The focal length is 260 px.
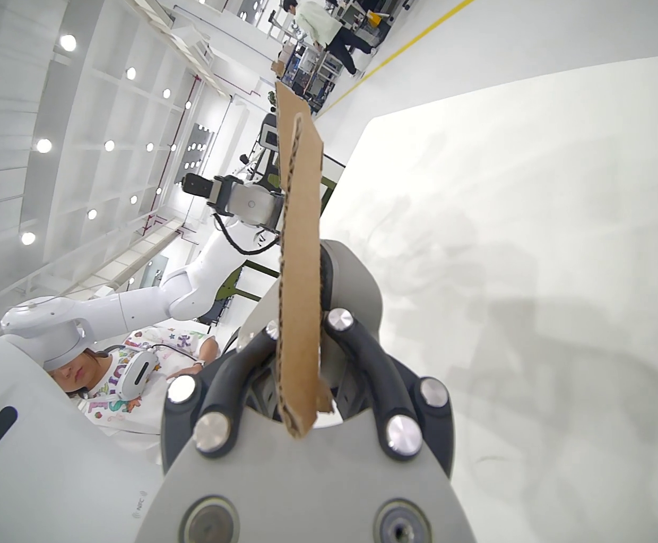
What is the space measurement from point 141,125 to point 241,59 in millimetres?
2776

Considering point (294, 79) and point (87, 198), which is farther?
point (87, 198)

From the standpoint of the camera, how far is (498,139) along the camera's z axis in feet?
0.835

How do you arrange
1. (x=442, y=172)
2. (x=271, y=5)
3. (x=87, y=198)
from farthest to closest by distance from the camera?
1. (x=87, y=198)
2. (x=271, y=5)
3. (x=442, y=172)

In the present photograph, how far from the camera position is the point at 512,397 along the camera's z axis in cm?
17.5

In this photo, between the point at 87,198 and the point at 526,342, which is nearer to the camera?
the point at 526,342

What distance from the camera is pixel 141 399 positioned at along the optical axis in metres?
0.777

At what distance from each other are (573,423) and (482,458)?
0.218 feet

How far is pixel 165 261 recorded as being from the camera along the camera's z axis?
5.579 m

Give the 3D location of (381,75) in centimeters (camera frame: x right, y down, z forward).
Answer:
(45.2, -167.8, 202.0)

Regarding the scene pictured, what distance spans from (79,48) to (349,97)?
3.777m

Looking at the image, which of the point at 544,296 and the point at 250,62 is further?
the point at 250,62

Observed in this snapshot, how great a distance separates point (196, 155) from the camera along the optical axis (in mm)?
5696

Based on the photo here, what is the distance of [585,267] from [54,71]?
5.564 m

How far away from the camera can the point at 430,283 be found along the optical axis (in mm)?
282

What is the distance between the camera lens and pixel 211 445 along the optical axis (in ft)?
0.184

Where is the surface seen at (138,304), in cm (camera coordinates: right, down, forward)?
(-42.1, 7.2, 53.7)

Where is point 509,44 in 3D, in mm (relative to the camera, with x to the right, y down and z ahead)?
(798, -991, 982)

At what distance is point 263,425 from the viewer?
0.063 metres

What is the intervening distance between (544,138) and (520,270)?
0.405 feet

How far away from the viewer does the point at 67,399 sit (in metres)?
0.366

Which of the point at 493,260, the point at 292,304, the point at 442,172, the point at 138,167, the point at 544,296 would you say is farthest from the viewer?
the point at 138,167

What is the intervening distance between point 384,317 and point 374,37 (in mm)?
3098
